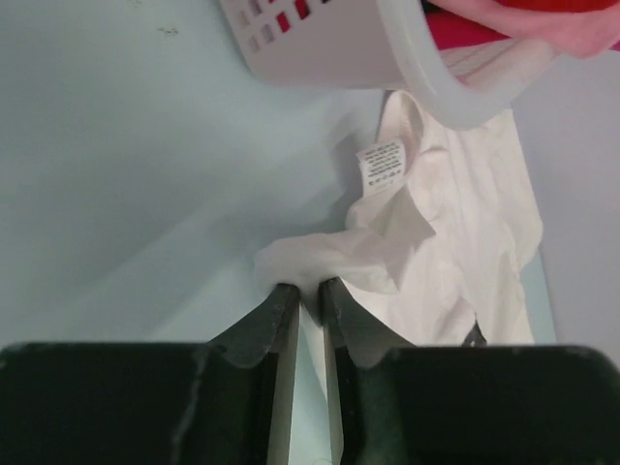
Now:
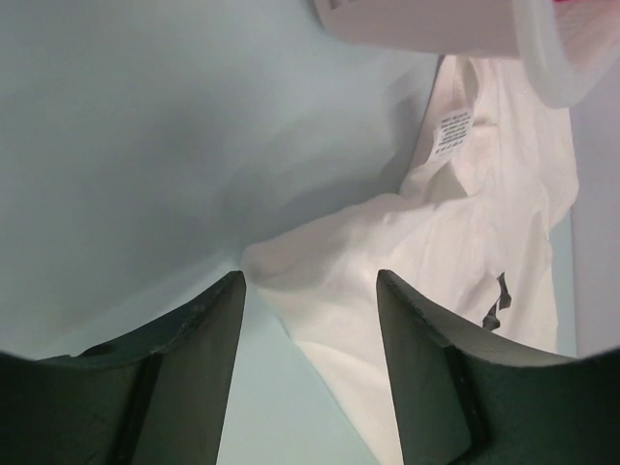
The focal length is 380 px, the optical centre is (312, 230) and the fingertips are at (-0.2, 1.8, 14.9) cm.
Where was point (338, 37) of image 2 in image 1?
[267, 78]
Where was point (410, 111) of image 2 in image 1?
[354, 149]
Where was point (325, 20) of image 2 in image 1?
[251, 64]
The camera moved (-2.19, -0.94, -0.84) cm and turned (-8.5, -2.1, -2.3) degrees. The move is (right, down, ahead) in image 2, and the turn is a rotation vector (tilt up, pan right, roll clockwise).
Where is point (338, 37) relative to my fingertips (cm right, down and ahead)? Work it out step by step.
In image 1: (267, 78)
Lens distortion: small
Corrected for the turn = (267, 78) rotated by (8.5, 2.1, 2.3) degrees = (286, 7)
Shift in x = 286 − 338 = -52 px
Pixels from centre = 286 − 312 = -26 px
Depth = (focal length × move right − pixels from centre × move ahead) / shift = (380 × (-2.19) − (-26) × (-0.84)) / (-52) = (-832.2 − 21.84) / (-52) = -854.04 / (-52) = 16.4 cm
Right of the camera = (x − centre x) × depth / focal length = (338 − 312) × 16.4 / 380 = 1.1 cm
Down from the camera = (y − centre y) × depth / focal length = (37 − 230) × 16.4 / 380 = -8.3 cm
From the fingertips = (right, down, depth) − fingertips = (1.1, -8.3, 16.4) − (-0.2, 1.8, 14.9) = (1.3, -10.1, 1.5) cm
Would the fingertips close on that exact spot? no
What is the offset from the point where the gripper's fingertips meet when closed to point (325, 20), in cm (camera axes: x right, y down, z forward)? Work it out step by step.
In image 1: (251, 64)
Lens distortion: small
Corrected for the turn = (251, 64) rotated by (8.5, 2.1, 2.3) degrees = (269, -10)
Shift in x = 269 − 325 = -56 px
Pixels from centre = 269 − 312 = -43 px
Depth = (focal length × move right − pixels from centre × move ahead) / shift = (380 × (-2.19) − (-43) × (-0.84)) / (-56) = (-832.2 − 36.12) / (-56) = -868.32 / (-56) = 15.5 cm
Right of the camera = (x − centre x) × depth / focal length = (325 − 312) × 15.5 / 380 = 0.5 cm
Down from the camera = (y − centre y) × depth / focal length = (20 − 230) × 15.5 / 380 = -8.6 cm
From the fingertips = (right, down, depth) − fingertips = (0.5, -8.6, 15.5) − (-0.2, 1.8, 14.9) = (0.7, -10.4, 0.6) cm
Would the fingertips close on that exact spot? no
